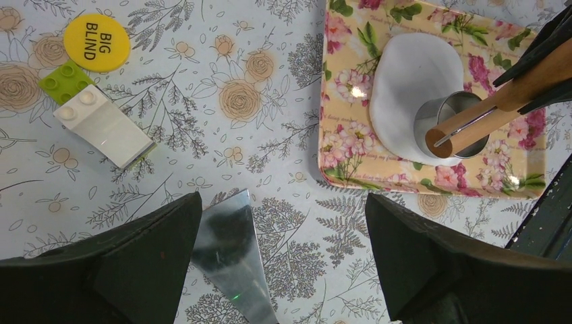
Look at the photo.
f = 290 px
Could you work out how far sideways the hand needs to shift to line up with the tray at x=501, y=173? Use metres. A rough figure will do. Right: 0.26 m.
The wooden rolling pin at x=551, y=72: still ahead of the fingertips after they advance 0.2 m in the direction they face? No.
Determine the left-right offset of the wooden rolling pin at x=551, y=72 from the fingertips. Use metres. A rough figure will do. Right: 0.18 m.
